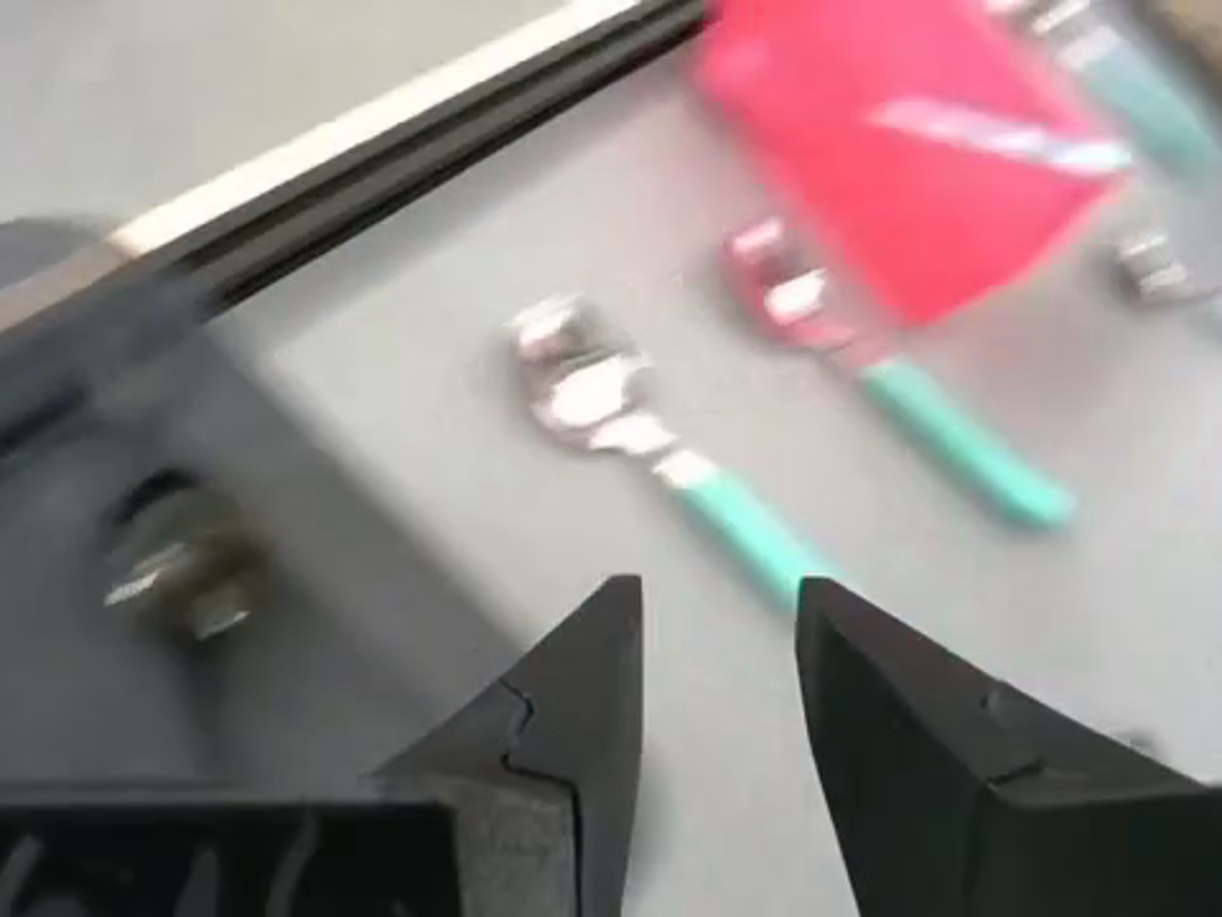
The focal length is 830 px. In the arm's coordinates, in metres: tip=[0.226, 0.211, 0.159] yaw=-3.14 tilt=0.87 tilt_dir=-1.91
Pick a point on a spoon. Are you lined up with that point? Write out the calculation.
Spoon: pixel (581, 360)
Where the gripper would land if it went straight down: (488, 752)
Error right in the picture ≈ 0.018 m
Error up in the picture ≈ 0.130 m
Picture right, in the arm's axes = (cos(yaw), sin(yaw)) = (cos(-3.14), sin(-3.14)) = (-1.000, -0.002)
Picture up, in the arm's axes = (-sin(yaw), cos(yaw)) = (0.002, -1.000)
Move = error right × picture right + error up × picture up = 0.018 × (-1.000, -0.002) + 0.130 × (0.002, -1.000) = (-0.018, -0.130) m
Goal = tip + move = (0.226, 0.211) + (-0.018, -0.130) = (0.208, 0.081) m
Distance to move = √((-0.018)² + (-0.130)²) = 0.131 m
Lined up (within 0.02 m)? 0.131 ≥ 0.02, so no
